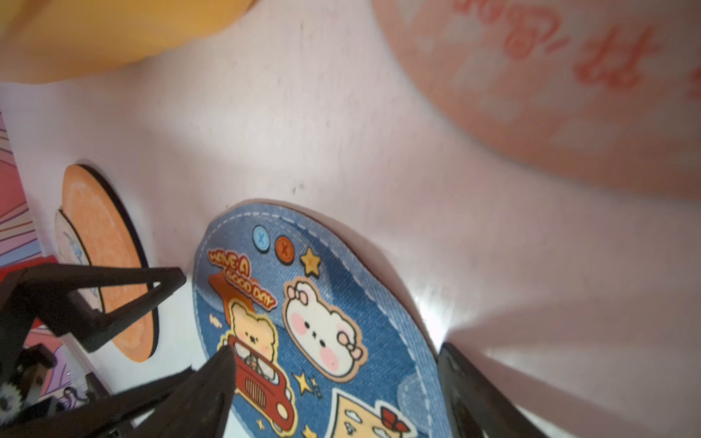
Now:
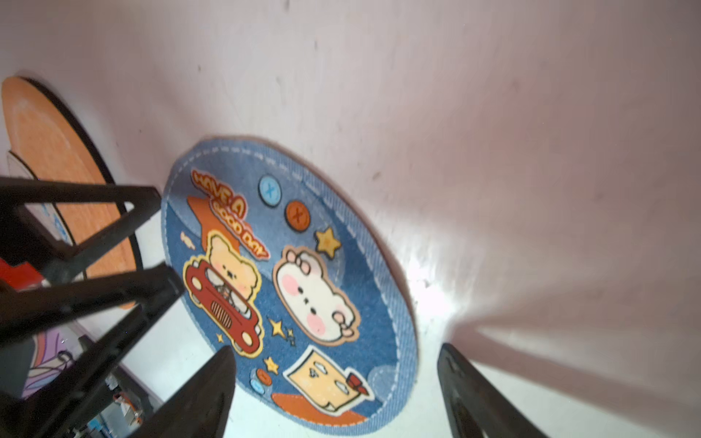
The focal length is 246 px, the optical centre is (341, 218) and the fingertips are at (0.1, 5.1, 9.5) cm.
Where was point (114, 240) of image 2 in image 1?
[141, 313]
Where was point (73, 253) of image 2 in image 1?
[107, 323]
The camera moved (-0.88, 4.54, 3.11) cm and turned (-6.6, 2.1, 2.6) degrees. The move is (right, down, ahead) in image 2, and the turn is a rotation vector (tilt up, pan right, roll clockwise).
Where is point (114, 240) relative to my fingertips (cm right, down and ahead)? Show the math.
Same point in image 1: (141, 313)
Lens distortion: small, but non-square pixels can throw off triangulation
Estimated depth ≈ 16.7 cm
Right of the camera = (x − centre x) × depth ÷ focal length = (114 − 341) × 16.7 ÷ 246 = -15.4 cm
Down from the camera = (y − centre y) × depth ÷ focal length = (240 − 218) × 16.7 ÷ 246 = 1.5 cm
From the fingertips = (right, down, depth) − fingertips = (-15.4, 1.5, 16.7) − (0.1, 5.1, 9.5) = (-15.5, -3.6, 7.2) cm
Between the fingers? no
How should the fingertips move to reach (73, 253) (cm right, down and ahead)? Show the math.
Same point in image 1: (107, 323)
Lens distortion: small, but non-square pixels can throw off triangulation
Estimated depth ≈ 15.6 cm
Right of the camera = (x − centre x) × depth ÷ focal length = (73 − 341) × 15.6 ÷ 246 = -17.0 cm
Down from the camera = (y − centre y) × depth ÷ focal length = (253 − 218) × 15.6 ÷ 246 = 2.2 cm
From the fingertips = (right, down, depth) − fingertips = (-17.0, 2.2, 15.6) − (0.1, 5.1, 9.5) = (-17.1, -2.9, 6.1) cm
Between the fingers? no
